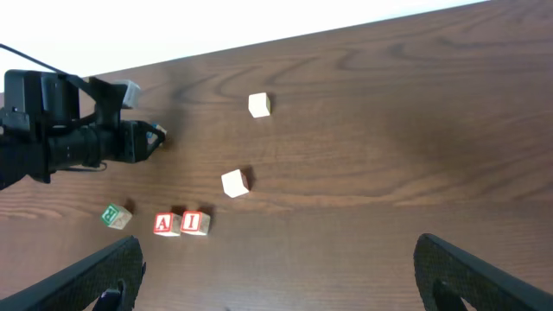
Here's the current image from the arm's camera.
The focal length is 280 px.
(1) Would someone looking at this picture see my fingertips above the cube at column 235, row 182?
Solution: No.
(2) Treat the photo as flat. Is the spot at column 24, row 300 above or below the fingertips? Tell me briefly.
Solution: In the photo, the spot at column 24, row 300 is below the fingertips.
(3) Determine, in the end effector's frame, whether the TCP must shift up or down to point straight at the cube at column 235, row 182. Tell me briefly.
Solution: Move down.
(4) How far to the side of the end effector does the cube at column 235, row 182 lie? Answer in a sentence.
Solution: I need to move sideways to line up with the cube at column 235, row 182, and the move is 6.1 centimetres to the left.
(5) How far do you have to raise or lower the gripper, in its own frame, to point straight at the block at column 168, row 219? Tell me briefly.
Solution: It's 20.0 centimetres down in the gripper's frame.
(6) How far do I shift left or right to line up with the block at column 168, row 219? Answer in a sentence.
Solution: Centering the tool tip on the block at column 168, row 219 calls for a sideways translation of 16.5 centimetres to the left.
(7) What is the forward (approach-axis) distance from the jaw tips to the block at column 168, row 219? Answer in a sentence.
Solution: Measured along the approach axis, the fingertips are short of the block at column 168, row 219 by 27.7 centimetres.
